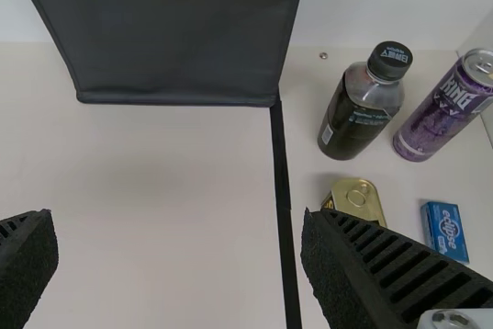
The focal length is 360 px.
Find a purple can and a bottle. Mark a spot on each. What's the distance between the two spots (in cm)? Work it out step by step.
Purple can: at (466, 90), depth ≈ 37.9 cm
Bottle: at (368, 96), depth ≈ 39.5 cm
Offset across the image ≈ 9.8 cm
Depth offset = 39.5 − 37.9 = 1.6 cm
Straight-line distance = √(offset across the image² + depth offset²) = √(9.8² + 1.6²) = 9.9 cm
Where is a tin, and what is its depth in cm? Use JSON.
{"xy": [352, 196], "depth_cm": 43.2}
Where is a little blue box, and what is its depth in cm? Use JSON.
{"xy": [440, 217], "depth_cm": 45.1}
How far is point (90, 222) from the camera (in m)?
0.46
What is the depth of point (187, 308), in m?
0.42
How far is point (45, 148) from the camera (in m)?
0.51
